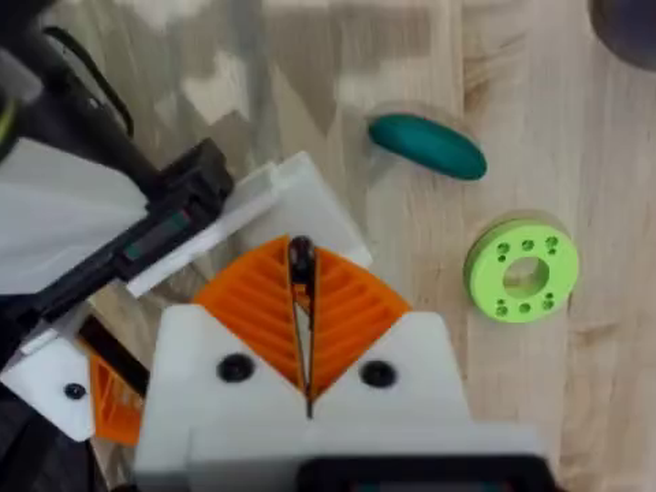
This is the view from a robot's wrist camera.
[request] Is it the case that pixel (x=194, y=372) lies farther from the camera than pixel (x=135, y=269)? Answer yes or no.
[reply] no
[request] Is it the case that pixel (x=481, y=282) lies farther from the camera than pixel (x=264, y=346)? Answer yes or no.
[reply] yes
[request] Is it the case that pixel (x=518, y=458) lies farther from the camera than pixel (x=176, y=248)? Answer yes or no.
[reply] no
